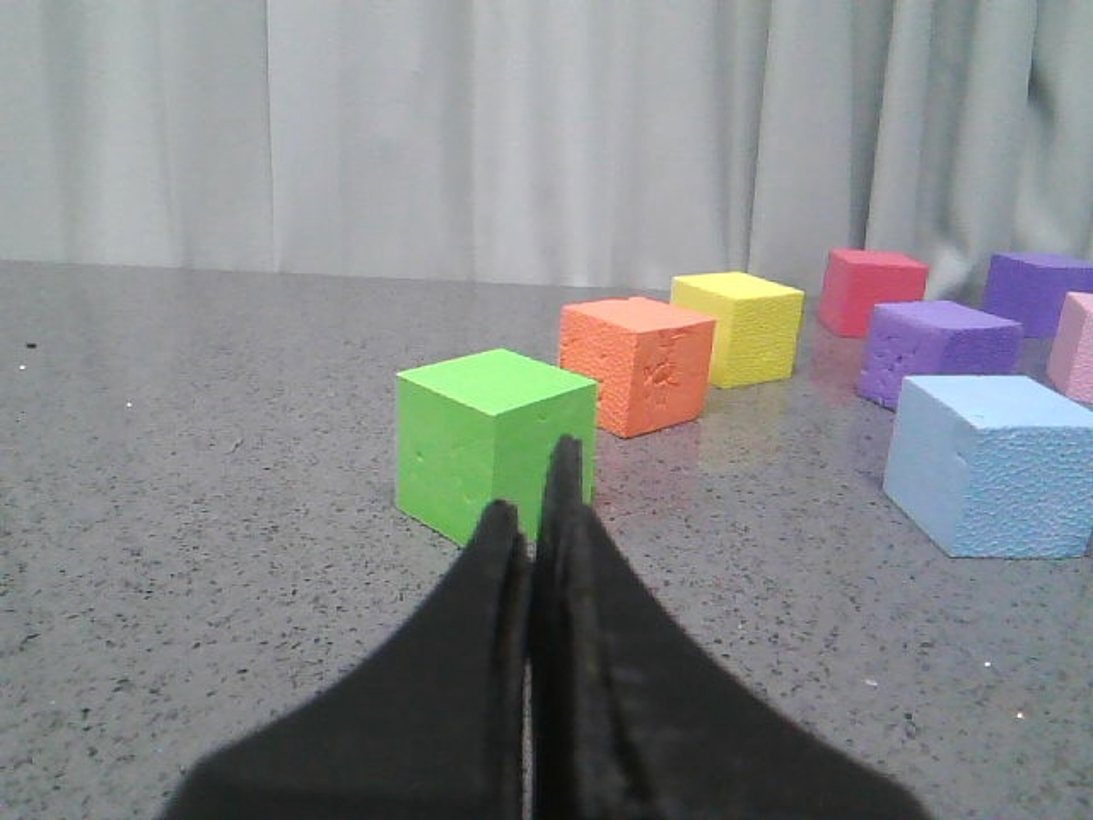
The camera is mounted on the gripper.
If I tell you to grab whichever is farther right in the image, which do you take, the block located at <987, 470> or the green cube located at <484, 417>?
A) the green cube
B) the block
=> B) the block
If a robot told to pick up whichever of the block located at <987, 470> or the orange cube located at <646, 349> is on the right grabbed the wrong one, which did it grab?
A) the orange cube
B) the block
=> A) the orange cube
